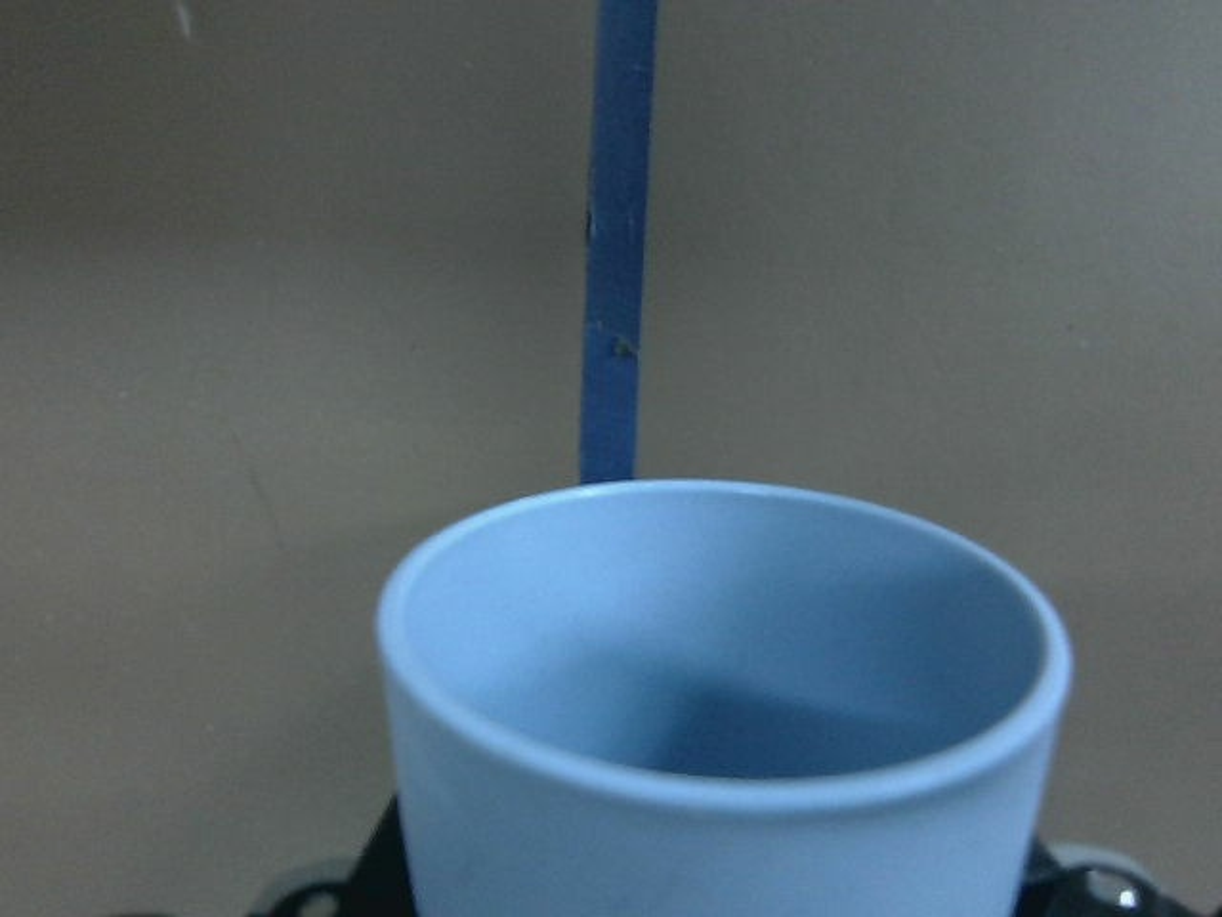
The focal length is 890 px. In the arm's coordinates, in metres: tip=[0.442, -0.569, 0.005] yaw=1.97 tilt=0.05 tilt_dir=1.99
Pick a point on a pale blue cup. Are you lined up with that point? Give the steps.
Pale blue cup: pixel (724, 747)
Spot straight below the gripper: (680, 776)
Offset right in the image ≈ 0.008 m
Offset up in the image ≈ 0.004 m
Image right, in the arm's axes = (cos(yaw), sin(yaw)) = (cos(1.97), sin(1.97)) = (-0.389, 0.921)
Image up, in the arm's axes = (-sin(yaw), cos(yaw)) = (-0.921, -0.389)
Move = offset right × image right + offset up × image up = 0.008 × (-0.389, 0.921) + 0.004 × (-0.921, -0.389) = (-0.007, 0.006) m
Goal = tip + move = (0.442, -0.569) + (-0.007, 0.006) = (0.435, -0.563) m
Length of the move = √((-0.007)² + 0.006²) = 0.009 m
Lined up (within 0.02 m)? 0.009 < 0.02, so yes
